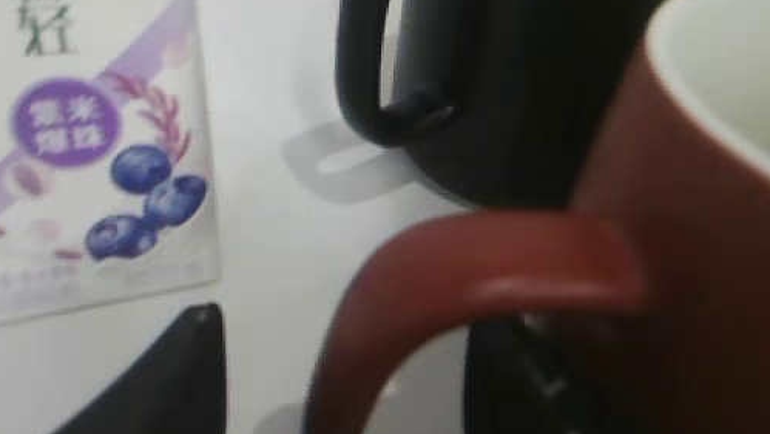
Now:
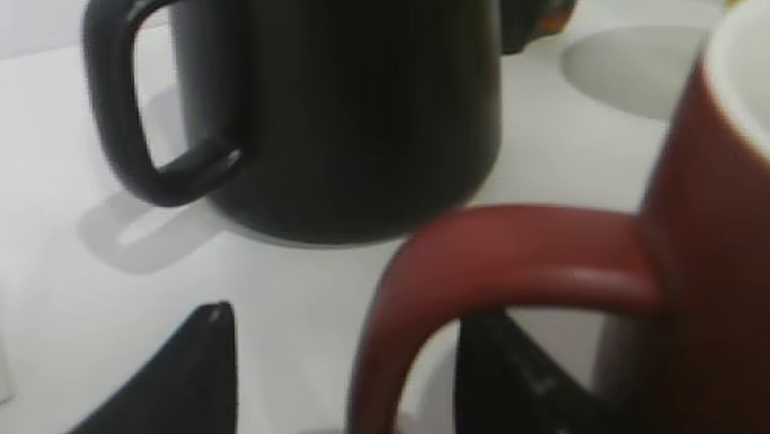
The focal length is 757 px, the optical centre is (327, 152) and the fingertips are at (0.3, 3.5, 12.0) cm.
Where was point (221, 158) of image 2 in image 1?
[436, 110]
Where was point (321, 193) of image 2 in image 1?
[518, 165]
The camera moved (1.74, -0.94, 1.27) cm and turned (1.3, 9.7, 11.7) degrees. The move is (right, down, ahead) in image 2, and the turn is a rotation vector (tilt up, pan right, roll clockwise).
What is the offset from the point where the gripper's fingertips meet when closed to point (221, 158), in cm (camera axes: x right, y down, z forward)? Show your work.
Match in image 1: (436, 110)
Lens distortion: small
With the camera's turn undone = (436, 110) rotated by (-1.3, -9.7, -11.7) degrees = (299, 119)
Disparity in x = 299 - 221 = 78 px
Pixels from centre = 299 - 327 = -28 px
Depth = (focal length · move right - pixels from centre · move ahead) / disparity = (757 · 1.74 - (-28) · 1.27) / 78 = (1317.18 - (-35.56)) / 78 = 1352.74 / 78 = 17.3 cm
Right of the camera = (x - centre x) · depth / focal length = (221 - 327) · 17.3 / 757 = -2.4 cm
Down from the camera = (y - centre y) · depth / focal length = (158 - 152) · 17.3 / 757 = 0.1 cm
Offset = (right, down, depth) - fingertips = (-2.4, 0.1, 17.3) - (0.3, 3.5, 12.0) = (-2.7, -3.4, 5.3) cm
Would the fingertips close on that exact spot? no
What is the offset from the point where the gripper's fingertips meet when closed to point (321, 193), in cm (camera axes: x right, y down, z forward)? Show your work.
Match in image 1: (518, 165)
Lens distortion: small
With the camera's turn undone = (518, 165) rotated by (-1.3, -9.7, -11.7) degrees = (387, 156)
Disparity in x = 387 - 321 = 66 px
Pixels from centre = 387 - 327 = 60 px
Depth = (focal length · move right - pixels from centre · move ahead) / disparity = (757 · 1.74 - 60 · 1.27) / 66 = (1317.18 - 76.2) / 66 = 1240.98 / 66 = 18.8 cm
Right of the camera = (x - centre x) · depth / focal length = (321 - 327) · 18.8 / 757 = -0.1 cm
Down from the camera = (y - centre y) · depth / focal length = (193 - 152) · 18.8 / 757 = 1.0 cm
Offset = (right, down, depth) - fingertips = (-0.1, 1.0, 18.8) - (0.3, 3.5, 12.0) = (-0.4, -2.5, 6.8) cm
Would the fingertips close on that exact spot? no
